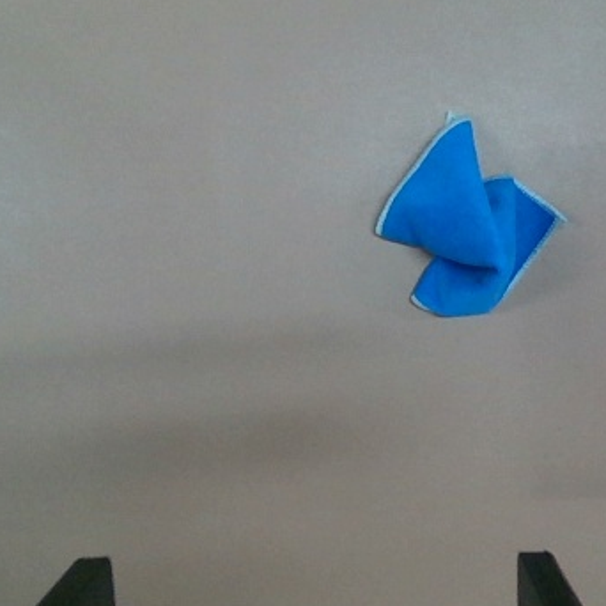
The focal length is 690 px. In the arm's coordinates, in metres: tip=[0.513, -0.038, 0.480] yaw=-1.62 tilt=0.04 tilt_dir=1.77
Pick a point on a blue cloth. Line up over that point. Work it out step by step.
Blue cloth: at (484, 227)
Where the gripper would land: (369, 312)
Gap right in the picture ≈ 0.096 m
Gap up in the picture ≈ 0.078 m
Picture right, in the arm's axes = (cos(yaw), sin(yaw)) = (cos(-1.62), sin(-1.62)) = (-0.049, -0.999)
Picture up, in the arm's axes = (-sin(yaw), cos(yaw)) = (0.999, -0.049)
Move = gap right · picture right + gap up · picture up = 0.096 · (-0.049, -0.999) + 0.078 · (0.999, -0.049) = (0.073, -0.100) m
New position = tip + move = (0.513, -0.038) + (0.073, -0.100) = (0.586, -0.138) m
Length of the move = √(0.073² + (-0.100)²) = 0.124 m
Lined up already (within 0.02 m)? 0.124 ≥ 0.02, so no
